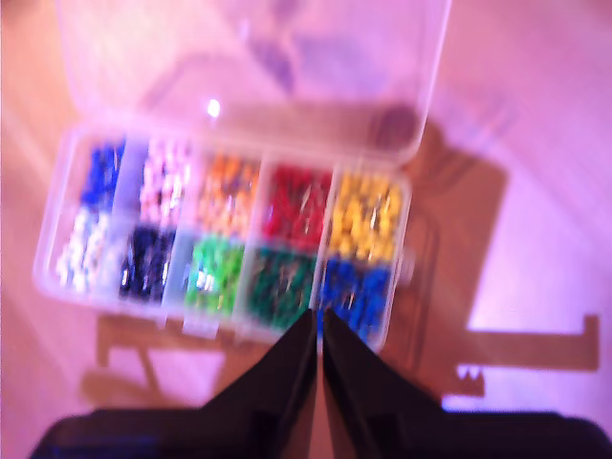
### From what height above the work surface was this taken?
16.1 cm

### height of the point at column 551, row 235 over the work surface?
0.0 cm

